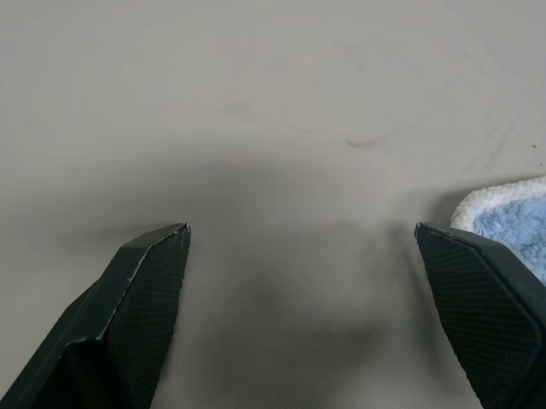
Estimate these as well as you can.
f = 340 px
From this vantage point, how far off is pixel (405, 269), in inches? Roughly 4.3 in.
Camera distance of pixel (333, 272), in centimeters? Estimated at 10.7 cm.
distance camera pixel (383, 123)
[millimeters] Close to 145 mm.
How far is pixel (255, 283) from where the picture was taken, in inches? 4.1 in, roughly.
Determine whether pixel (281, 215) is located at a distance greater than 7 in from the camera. No
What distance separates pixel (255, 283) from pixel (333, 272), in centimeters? I get 2.5 cm.
